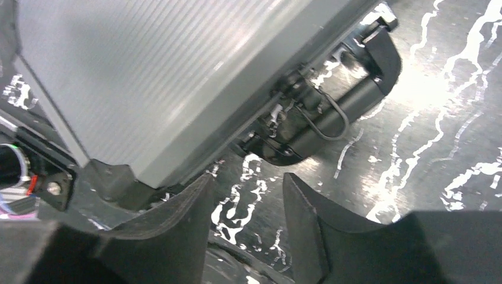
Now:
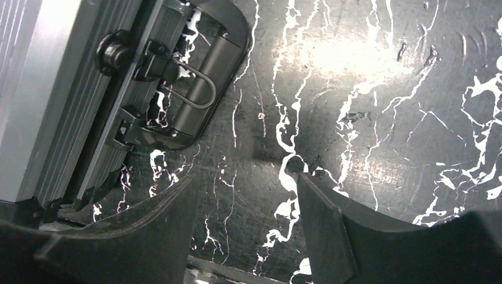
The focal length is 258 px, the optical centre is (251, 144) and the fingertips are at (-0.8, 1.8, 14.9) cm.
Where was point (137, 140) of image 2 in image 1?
[253, 148]
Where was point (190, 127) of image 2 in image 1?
[305, 150]
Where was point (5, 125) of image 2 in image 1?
[189, 121]
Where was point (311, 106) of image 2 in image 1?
[427, 167]
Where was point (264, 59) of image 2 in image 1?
[397, 109]
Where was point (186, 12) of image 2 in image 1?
[356, 52]
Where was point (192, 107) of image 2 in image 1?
[316, 135]
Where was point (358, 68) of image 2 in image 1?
[490, 149]
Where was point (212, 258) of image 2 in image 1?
[272, 264]
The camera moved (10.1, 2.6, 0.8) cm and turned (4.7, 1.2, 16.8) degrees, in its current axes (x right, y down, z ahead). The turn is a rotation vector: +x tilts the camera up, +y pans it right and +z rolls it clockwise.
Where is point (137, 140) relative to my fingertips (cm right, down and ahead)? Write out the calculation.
Same point in image 1: (253, 148)
Lens distortion: small
With the camera's turn undone = (253, 148) rotated by (-4.7, -1.2, -16.8) degrees = (252, 169)
Shift in x = 252 - 137 = 115 px
Pixels from centre = 252 - 251 = 1 px
Depth = (focal length * move right - pixels from centre * move ahead) / shift = (258 * 10.1 - 1 * 0.8) / 115 = (2605.8 - 0.8) / 115 = 2605 / 115 = 22.7 cm
Right of the camera = (x - centre x) * depth / focal length = (137 - 251) * 22.7 / 258 = -10.0 cm
Down from the camera = (y - centre y) * depth / focal length = (140 - 144) * 22.7 / 258 = -0.4 cm
From the fingertips = (right, down, depth) - fingertips = (-10.0, -0.4, 22.7) - (-0.8, 1.8, 14.9) = (-9.2, -2.2, 7.8) cm
Between the fingers? no
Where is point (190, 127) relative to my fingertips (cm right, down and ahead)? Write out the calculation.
Same point in image 1: (305, 150)
Lens distortion: small
With the camera's turn undone = (305, 150) rotated by (-4.7, -1.2, -16.8) degrees = (302, 156)
Shift in x = 302 - 190 = 112 px
Pixels from centre = 302 - 251 = 51 px
Depth = (focal length * move right - pixels from centre * move ahead) / shift = (258 * 10.1 - 51 * 0.8) / 112 = (2605.8 - 40.8) / 112 = 2565 / 112 = 22.9 cm
Right of the camera = (x - centre x) * depth / focal length = (190 - 251) * 22.9 / 258 = -5.4 cm
Down from the camera = (y - centre y) * depth / focal length = (127 - 144) * 22.9 / 258 = -1.5 cm
From the fingertips = (right, down, depth) - fingertips = (-5.4, -1.5, 22.9) - (-0.8, 1.8, 14.9) = (-4.6, -3.3, 8.0) cm
Between the fingers? no
